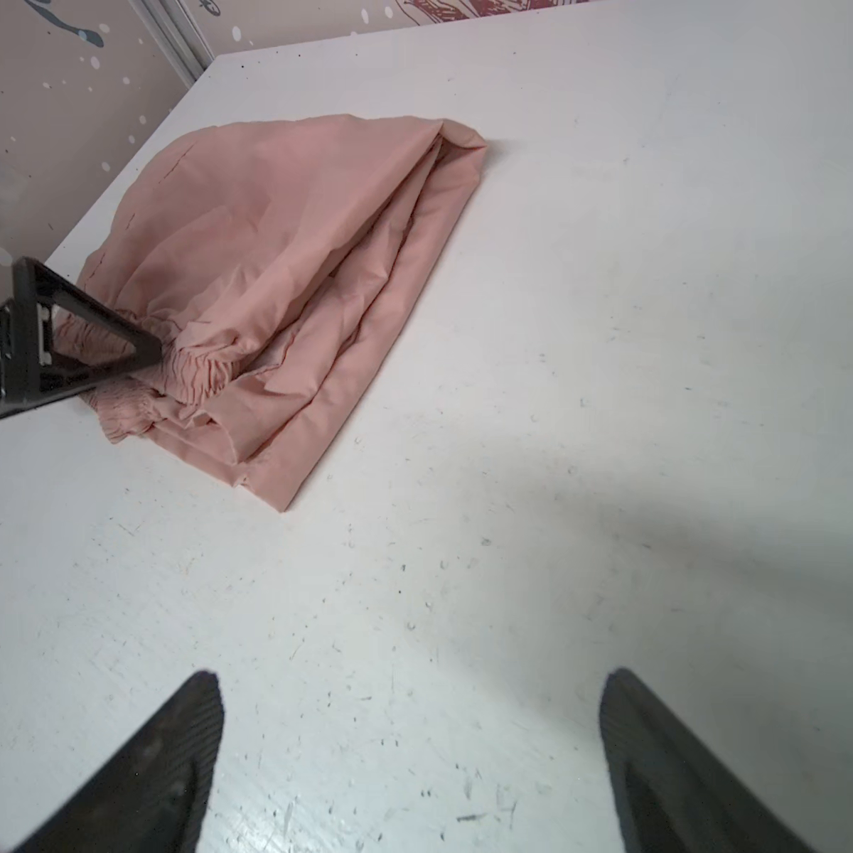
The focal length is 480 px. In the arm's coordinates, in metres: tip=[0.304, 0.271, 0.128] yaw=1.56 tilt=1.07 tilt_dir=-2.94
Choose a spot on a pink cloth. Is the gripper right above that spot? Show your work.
Pink cloth: at (317, 220)
Going straight down, the gripper lands at: (514, 714)
Gap right in the image ~ -0.079 m
Gap up in the image ~ 0.242 m
Image right, in the arm's axes = (cos(yaw), sin(yaw)) = (cos(1.56), sin(1.56)) = (0.011, 1.000)
Image up, in the arm's axes = (-sin(yaw), cos(yaw)) = (-1.000, 0.011)
Move = gap right * image right + gap up * image up = -0.079 * (0.011, 1.000) + 0.242 * (-1.000, 0.011) = (-0.243, -0.076) m
Target = tip + move = (0.304, 0.271) + (-0.243, -0.076) = (0.061, 0.195) m
Distance to move = sqrt((-0.243)**2 + (-0.076)**2) = 0.255 m
Lined up (within 0.02 m)? 0.255 >= 0.02, so no
